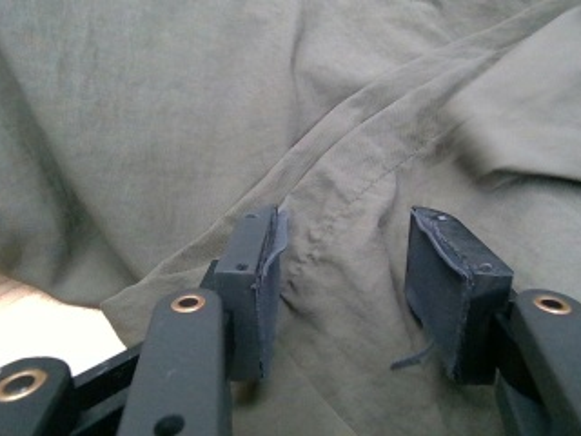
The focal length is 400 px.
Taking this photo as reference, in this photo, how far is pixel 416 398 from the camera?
0.09m

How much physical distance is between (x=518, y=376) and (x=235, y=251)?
54 millimetres

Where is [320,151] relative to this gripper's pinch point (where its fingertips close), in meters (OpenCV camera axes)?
(-0.007, -0.027, 0.003)

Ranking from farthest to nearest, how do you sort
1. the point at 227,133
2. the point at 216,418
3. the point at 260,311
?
the point at 227,133 → the point at 260,311 → the point at 216,418

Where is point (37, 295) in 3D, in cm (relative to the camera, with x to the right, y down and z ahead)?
(-5.9, 1.8, 9.5)

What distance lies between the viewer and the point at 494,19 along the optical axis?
0.573 feet

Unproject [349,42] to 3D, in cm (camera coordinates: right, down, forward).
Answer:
(2.2, -6.5, 14.6)

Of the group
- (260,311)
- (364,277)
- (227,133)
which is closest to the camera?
(260,311)

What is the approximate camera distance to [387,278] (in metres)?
0.10

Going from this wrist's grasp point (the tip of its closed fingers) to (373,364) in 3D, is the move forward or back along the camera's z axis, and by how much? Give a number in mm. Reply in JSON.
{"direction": "back", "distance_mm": 24}

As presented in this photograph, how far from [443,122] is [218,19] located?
0.268 ft

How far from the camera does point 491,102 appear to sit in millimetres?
121

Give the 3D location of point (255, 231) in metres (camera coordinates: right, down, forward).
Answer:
(-0.007, 0.003, 0.085)

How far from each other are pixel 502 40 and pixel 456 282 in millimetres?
135

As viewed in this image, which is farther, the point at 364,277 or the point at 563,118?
the point at 563,118

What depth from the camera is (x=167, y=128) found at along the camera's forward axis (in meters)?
0.11

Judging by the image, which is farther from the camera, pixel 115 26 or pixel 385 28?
pixel 385 28

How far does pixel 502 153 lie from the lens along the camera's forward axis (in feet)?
0.35

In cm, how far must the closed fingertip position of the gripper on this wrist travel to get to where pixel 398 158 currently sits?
3.1

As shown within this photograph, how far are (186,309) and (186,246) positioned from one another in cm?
3.6

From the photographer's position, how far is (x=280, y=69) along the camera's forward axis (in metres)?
0.13

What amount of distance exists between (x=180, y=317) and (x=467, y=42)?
154 millimetres

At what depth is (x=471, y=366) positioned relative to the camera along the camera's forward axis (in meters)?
0.07

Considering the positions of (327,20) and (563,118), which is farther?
(327,20)

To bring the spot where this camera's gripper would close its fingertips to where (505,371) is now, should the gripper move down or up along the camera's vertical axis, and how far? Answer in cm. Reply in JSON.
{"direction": "down", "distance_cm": 1.9}

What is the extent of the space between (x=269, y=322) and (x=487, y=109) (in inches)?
3.67

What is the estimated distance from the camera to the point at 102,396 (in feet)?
0.20
